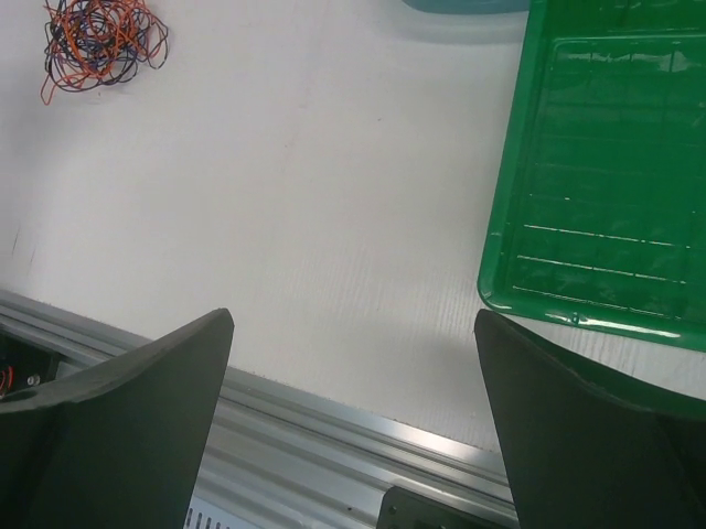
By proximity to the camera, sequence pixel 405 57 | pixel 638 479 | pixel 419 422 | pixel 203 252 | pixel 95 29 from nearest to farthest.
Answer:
pixel 638 479 < pixel 419 422 < pixel 405 57 < pixel 203 252 < pixel 95 29

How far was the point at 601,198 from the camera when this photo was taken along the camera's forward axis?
327 mm

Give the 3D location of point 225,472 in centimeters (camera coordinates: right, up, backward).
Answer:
(-12.9, -20.3, -41.4)

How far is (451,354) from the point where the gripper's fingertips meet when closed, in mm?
240

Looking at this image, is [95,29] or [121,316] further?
[95,29]

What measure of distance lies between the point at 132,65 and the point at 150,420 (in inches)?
22.55

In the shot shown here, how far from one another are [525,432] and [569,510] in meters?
0.02

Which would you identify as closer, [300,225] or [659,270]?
[659,270]

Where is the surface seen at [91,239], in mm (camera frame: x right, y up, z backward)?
(-323, 29, -516)

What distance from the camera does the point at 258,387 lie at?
16.49 inches

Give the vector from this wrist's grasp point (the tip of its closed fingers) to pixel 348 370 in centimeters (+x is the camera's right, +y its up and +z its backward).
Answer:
(-0.7, -8.0, -24.4)

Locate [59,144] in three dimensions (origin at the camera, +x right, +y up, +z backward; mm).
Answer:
(-392, 156, -557)

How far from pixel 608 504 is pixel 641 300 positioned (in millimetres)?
283

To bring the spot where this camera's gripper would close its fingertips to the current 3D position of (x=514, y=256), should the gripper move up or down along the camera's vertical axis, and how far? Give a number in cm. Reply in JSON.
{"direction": "up", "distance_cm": 2.4}

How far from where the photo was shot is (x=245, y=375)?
425 millimetres

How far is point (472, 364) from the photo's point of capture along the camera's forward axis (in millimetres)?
360

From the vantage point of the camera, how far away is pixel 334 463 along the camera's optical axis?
1.265 ft

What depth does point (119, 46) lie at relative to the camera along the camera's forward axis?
519mm

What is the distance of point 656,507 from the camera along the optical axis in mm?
64

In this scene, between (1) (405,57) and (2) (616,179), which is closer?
(2) (616,179)

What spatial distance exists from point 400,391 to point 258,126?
0.998 feet

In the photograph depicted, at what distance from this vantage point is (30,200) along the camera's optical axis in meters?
0.56

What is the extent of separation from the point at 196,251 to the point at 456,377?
0.967 ft

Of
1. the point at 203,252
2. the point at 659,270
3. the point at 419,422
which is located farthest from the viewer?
the point at 203,252

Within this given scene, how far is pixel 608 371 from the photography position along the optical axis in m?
0.09

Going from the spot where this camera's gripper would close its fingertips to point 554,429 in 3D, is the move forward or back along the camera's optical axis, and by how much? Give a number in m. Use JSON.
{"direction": "back", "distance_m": 0.057}
